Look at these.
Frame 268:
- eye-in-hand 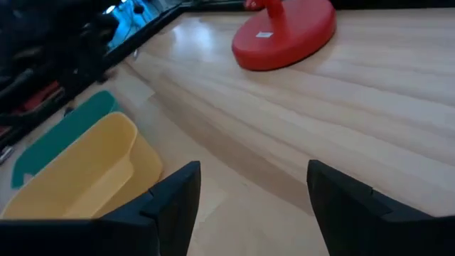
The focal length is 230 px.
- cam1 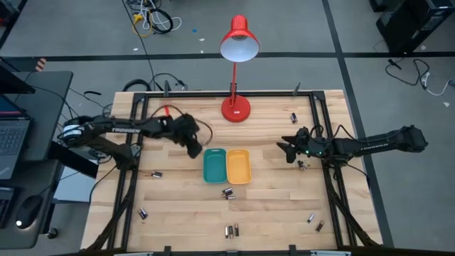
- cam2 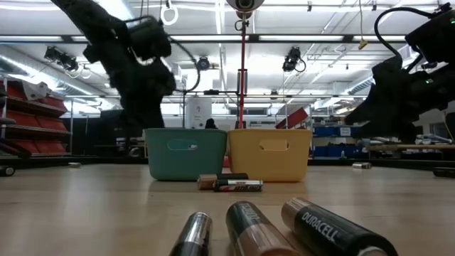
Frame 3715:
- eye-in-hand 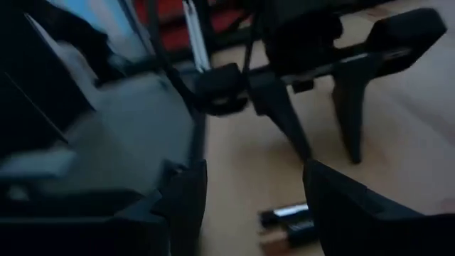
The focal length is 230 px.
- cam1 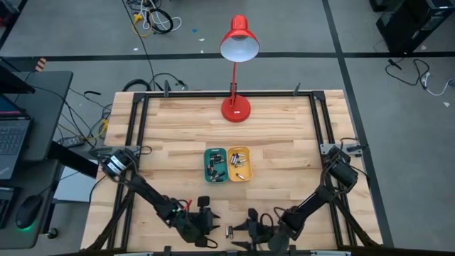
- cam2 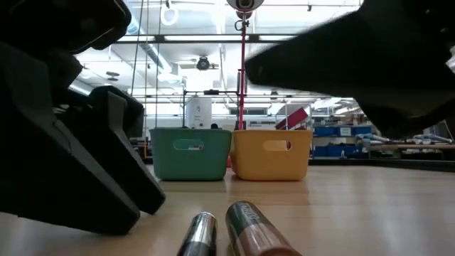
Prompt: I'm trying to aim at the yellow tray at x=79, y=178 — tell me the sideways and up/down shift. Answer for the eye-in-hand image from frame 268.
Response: left: 193 mm and down: 98 mm

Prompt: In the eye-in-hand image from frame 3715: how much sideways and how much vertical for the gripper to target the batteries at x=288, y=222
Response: right: 27 mm and down: 51 mm

